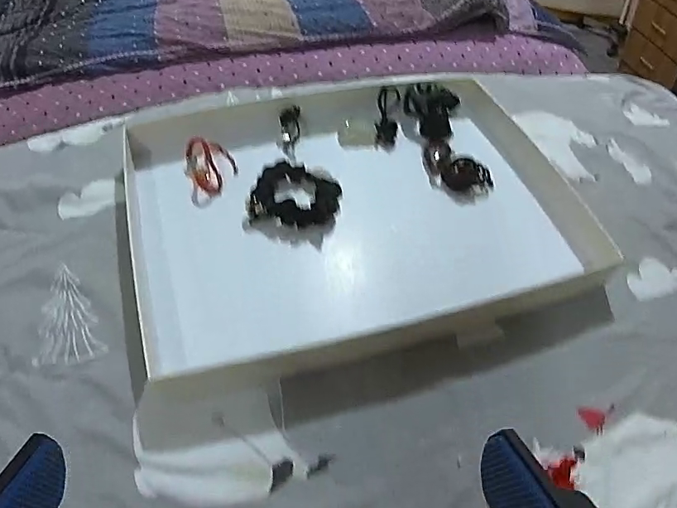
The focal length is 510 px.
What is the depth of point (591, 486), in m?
0.244
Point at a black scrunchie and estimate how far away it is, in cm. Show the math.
Pixel: (262, 206)
Endpoints: (252, 189), (339, 202)
Span in pixels = √((339 − 252)² + (202 − 189)²) = 88 px
True span ≈ 6.4 cm
Depth = focal length × true span / span in pixels = 510 × 6.4 / 88 = 37.1 cm
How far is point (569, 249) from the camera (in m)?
0.347
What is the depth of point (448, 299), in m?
0.326
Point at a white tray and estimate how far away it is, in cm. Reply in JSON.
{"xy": [415, 263], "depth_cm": 34.4}
